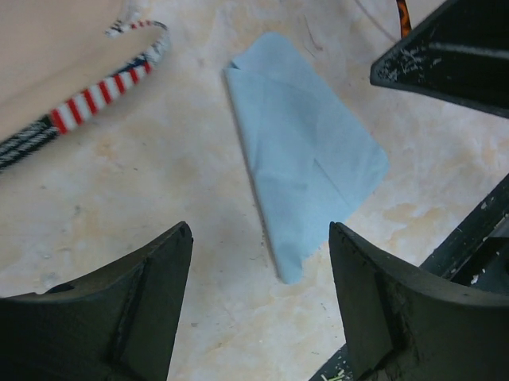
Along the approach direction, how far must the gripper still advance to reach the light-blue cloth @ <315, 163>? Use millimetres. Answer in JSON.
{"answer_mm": 77}
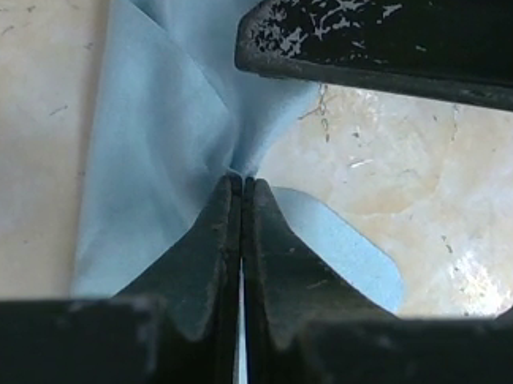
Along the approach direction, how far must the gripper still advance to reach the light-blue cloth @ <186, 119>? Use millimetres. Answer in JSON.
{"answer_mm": 19}
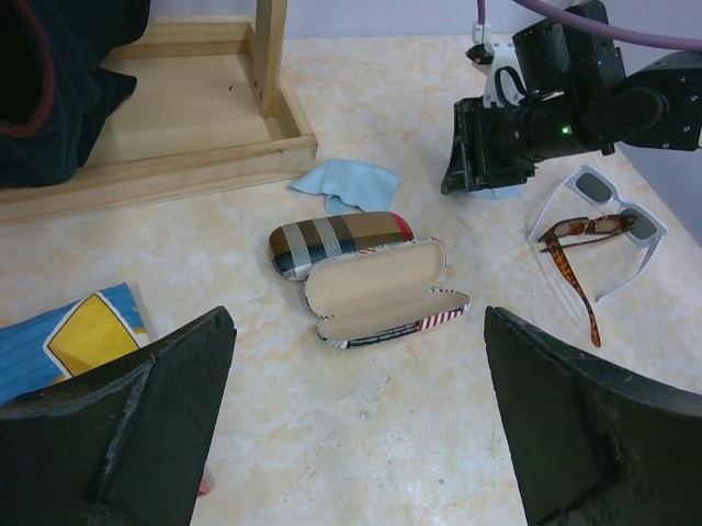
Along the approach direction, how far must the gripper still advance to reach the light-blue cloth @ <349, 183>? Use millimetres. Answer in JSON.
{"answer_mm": 324}
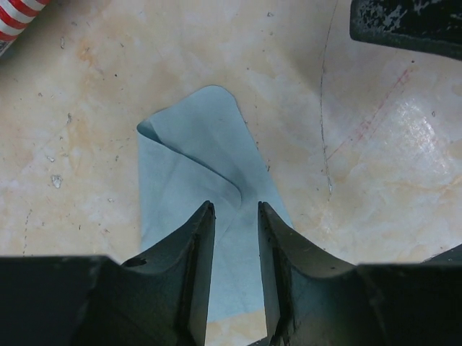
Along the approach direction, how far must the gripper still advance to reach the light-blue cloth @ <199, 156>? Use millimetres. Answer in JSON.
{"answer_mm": 30}
